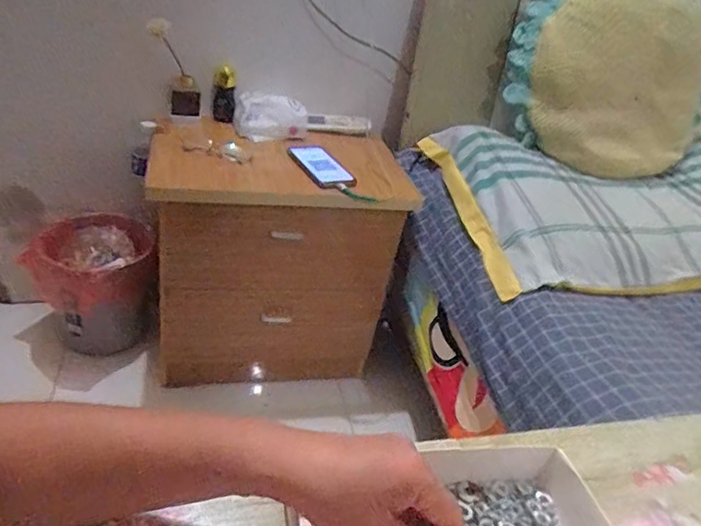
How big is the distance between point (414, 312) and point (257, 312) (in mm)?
281

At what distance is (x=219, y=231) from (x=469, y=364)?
17.42 inches

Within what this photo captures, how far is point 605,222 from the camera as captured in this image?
0.914 meters

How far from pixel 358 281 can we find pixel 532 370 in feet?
1.162

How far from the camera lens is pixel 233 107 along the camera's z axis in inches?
40.22

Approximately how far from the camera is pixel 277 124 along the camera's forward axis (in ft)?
3.294

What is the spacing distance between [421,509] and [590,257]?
65.8 cm

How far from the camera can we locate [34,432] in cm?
29.2

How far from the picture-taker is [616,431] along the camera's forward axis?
490 mm

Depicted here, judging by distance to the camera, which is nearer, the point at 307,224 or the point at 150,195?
the point at 150,195

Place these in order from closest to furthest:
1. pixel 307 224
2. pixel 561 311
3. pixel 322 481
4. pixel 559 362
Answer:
pixel 322 481, pixel 559 362, pixel 561 311, pixel 307 224

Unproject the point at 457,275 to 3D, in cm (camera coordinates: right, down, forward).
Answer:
(16.9, 2.0, 85.9)

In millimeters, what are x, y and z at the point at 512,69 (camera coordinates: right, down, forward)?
(320, -384, 1072)

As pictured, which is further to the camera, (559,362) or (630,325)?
(630,325)

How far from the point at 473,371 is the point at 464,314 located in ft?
0.283

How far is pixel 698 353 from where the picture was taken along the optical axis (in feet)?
2.603

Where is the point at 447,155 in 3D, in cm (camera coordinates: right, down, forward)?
(18.0, -20.1, 100.6)

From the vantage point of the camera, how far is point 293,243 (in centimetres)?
91.0

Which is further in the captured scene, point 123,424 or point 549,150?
point 549,150

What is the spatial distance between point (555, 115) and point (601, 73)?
129 mm

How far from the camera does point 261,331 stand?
97.8 centimetres

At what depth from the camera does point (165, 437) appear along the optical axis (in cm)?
29.8

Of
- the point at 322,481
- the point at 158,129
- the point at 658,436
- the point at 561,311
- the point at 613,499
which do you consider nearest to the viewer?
the point at 322,481
